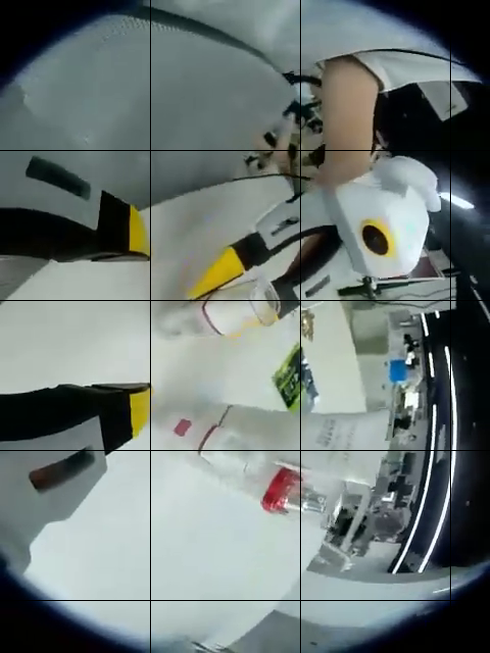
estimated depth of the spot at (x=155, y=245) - 211 millimeters
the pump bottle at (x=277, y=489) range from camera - 116 millimeters
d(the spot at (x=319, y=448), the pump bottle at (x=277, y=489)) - 46 millimeters
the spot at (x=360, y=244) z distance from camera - 129 millimeters
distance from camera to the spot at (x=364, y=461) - 113 millimeters
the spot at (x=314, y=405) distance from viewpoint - 452 millimeters
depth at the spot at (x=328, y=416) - 157 millimeters
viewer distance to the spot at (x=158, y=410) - 192 millimeters
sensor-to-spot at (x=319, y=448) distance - 139 millimeters
